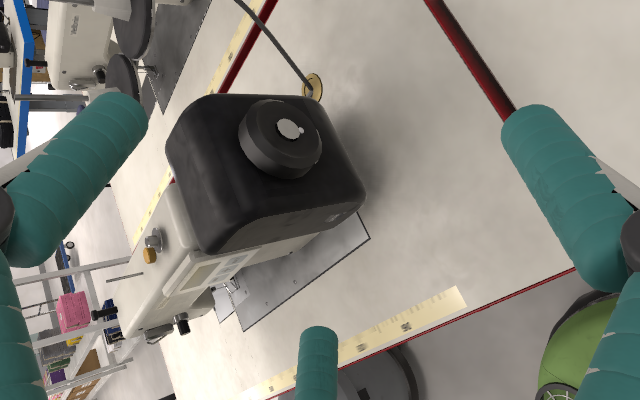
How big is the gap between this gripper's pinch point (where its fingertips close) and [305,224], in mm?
399

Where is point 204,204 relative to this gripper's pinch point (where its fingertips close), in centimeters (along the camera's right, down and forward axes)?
(-11.9, 0.2, 33.4)

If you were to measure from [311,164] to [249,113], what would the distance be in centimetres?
8.0

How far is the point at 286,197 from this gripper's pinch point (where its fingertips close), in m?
0.328

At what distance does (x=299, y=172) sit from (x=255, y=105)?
0.081 meters

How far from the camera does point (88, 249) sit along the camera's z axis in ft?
16.644

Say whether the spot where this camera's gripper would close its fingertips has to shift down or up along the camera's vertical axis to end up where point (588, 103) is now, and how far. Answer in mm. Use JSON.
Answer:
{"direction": "up", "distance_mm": 88}

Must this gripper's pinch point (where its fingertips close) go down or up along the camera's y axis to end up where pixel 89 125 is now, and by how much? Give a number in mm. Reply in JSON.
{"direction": "up", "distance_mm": 19}

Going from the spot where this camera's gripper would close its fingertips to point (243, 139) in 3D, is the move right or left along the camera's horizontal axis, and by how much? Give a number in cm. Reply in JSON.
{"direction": "left", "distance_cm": 7.6}

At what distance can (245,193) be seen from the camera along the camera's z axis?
438mm

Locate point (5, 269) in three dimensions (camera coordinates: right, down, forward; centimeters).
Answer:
(-4.8, 1.1, 6.8)

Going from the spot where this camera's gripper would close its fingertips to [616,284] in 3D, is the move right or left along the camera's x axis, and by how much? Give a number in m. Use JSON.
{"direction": "right", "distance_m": 0.048}

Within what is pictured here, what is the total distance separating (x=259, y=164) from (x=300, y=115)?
3.09 inches

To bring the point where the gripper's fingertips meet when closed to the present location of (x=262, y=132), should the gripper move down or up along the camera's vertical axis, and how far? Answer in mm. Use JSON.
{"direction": "up", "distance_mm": 69}

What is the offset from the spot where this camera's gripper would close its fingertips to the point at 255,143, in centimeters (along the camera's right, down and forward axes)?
(-6.3, -5.7, 30.4)

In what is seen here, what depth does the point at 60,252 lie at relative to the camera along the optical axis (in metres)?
5.470

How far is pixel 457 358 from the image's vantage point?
1446mm

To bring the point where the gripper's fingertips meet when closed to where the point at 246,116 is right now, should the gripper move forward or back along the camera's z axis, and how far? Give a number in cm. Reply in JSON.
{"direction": "forward", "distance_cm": 31.7}

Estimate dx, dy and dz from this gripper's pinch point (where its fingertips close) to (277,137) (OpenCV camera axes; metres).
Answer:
(-0.043, -0.065, 0.321)

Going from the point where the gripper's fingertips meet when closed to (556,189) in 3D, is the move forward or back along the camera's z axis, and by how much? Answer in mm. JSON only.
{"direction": "back", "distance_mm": 46}
